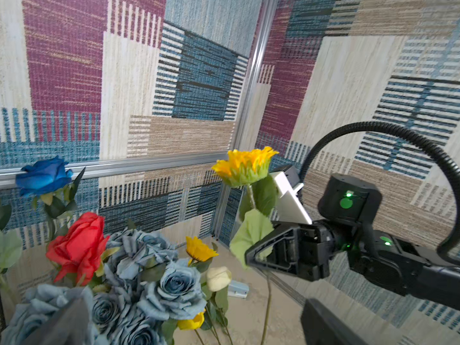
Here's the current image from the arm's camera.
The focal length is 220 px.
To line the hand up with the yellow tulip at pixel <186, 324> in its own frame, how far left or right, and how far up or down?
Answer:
1.9 cm left, 18.7 cm down
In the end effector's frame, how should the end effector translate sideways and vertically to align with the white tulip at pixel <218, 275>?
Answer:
3.0 cm right, 20.9 cm down
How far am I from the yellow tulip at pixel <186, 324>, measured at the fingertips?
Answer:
21.9 cm
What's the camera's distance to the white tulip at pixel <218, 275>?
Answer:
37.5 cm
